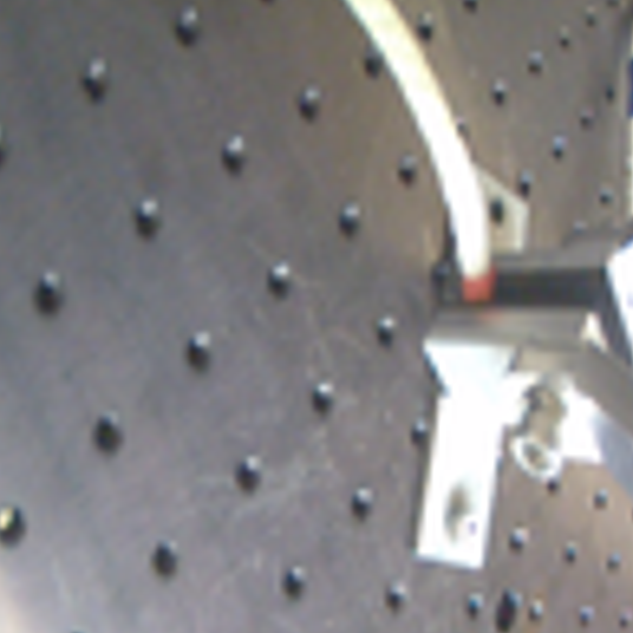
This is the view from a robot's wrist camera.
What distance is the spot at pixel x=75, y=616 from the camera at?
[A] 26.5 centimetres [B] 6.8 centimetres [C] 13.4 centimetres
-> C
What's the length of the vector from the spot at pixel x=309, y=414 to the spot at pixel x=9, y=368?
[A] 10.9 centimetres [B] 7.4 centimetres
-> B
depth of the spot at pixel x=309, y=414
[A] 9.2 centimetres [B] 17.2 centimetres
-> B
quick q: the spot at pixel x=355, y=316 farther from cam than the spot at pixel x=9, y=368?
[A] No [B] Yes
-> B
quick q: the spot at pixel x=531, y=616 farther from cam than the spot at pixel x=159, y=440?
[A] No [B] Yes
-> B
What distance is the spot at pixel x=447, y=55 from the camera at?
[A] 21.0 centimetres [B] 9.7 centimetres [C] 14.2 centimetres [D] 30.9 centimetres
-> A
